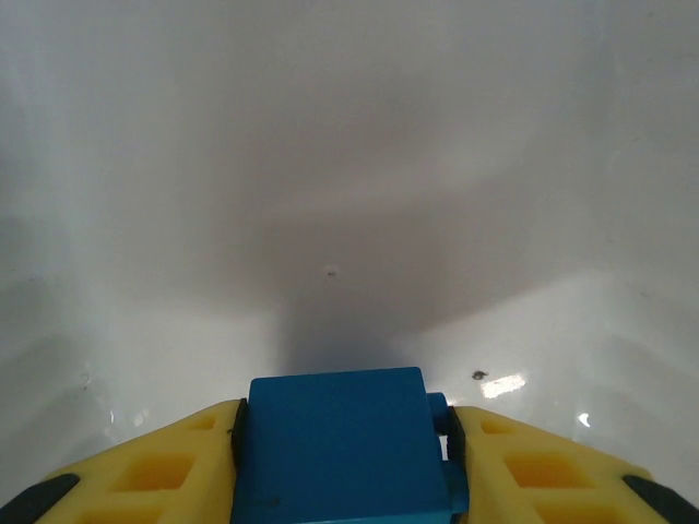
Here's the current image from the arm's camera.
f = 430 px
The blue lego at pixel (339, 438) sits 8 cm from the camera.
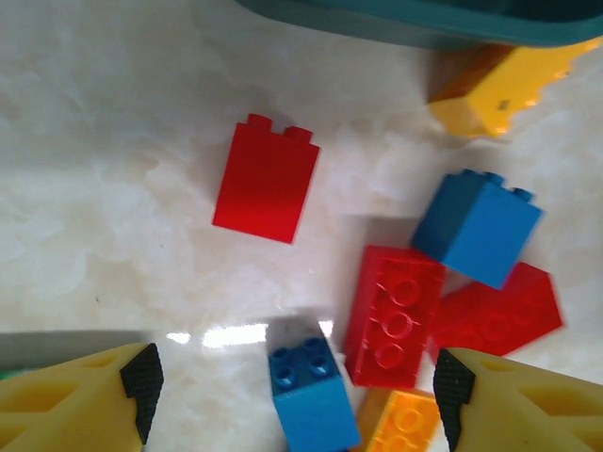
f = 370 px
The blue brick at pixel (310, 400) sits 16 cm from the camera.
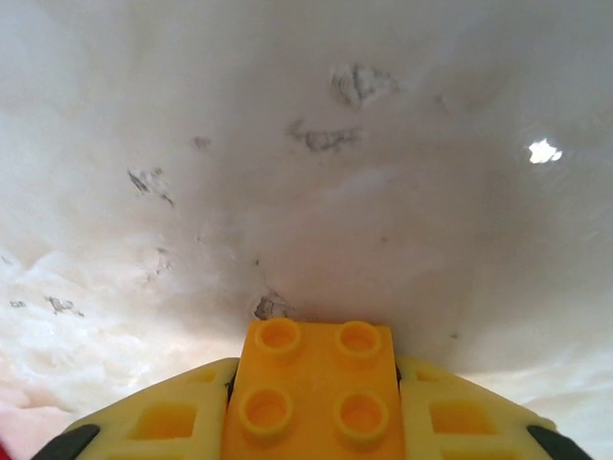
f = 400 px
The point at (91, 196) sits 9 cm from the camera.
